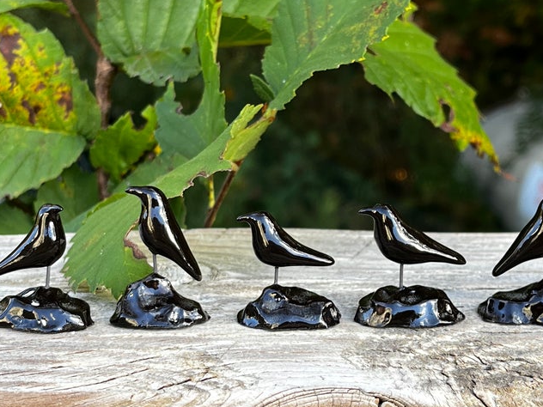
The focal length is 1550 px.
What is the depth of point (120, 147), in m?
0.581
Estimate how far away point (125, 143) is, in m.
0.581
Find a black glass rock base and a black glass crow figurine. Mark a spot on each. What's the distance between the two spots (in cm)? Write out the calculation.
Black glass rock base: at (39, 313), depth ≈ 49.9 cm
Black glass crow figurine: at (155, 287), depth ≈ 50.5 cm
Gap across the image ≈ 3.7 cm
Depth gap = 50.5 - 49.9 = 0.6 cm
Straight-line distance = √(gap across the image² + depth gap²) = √(3.7² + 0.6²) = 3.7 cm
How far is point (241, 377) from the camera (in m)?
0.461
